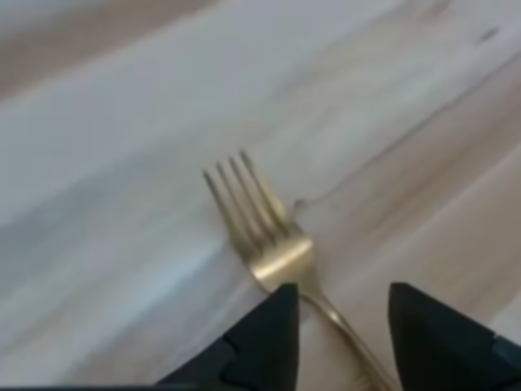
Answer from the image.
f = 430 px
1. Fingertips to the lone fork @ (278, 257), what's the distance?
49 mm
